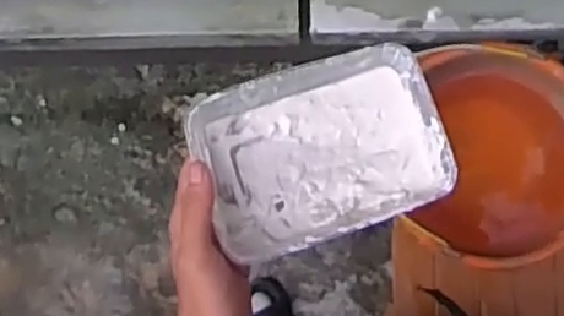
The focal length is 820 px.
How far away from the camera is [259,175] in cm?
57.0

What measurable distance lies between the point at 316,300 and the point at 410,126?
1.022 m

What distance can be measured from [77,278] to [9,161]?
10.65 inches

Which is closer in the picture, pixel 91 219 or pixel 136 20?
pixel 136 20

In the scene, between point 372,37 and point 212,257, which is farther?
point 372,37

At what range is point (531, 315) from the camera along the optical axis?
1123 mm

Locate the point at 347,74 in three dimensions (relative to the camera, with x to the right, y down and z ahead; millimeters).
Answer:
(46, -59, 576)

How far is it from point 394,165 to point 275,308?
3.301ft

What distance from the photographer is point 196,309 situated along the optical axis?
1.657ft

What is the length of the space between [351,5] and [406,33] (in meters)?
0.089

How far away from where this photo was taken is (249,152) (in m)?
0.571

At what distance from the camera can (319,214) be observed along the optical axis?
0.568 meters

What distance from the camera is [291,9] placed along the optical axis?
3.752ft

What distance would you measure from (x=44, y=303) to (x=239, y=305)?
1162mm

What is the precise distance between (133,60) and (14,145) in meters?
0.287

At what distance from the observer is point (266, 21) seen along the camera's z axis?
3.777ft

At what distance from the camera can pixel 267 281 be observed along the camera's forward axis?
1.555m

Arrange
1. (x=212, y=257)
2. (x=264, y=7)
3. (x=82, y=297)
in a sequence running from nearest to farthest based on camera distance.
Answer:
(x=212, y=257), (x=264, y=7), (x=82, y=297)

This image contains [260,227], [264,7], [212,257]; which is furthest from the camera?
[264,7]

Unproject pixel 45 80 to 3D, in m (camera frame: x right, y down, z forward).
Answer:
(-0.464, -0.154, 1.637)

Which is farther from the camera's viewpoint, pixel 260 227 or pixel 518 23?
pixel 518 23

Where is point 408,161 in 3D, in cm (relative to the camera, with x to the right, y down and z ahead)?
(9.0, 0.2, 57.8)

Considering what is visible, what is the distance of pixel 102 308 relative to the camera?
160.6cm
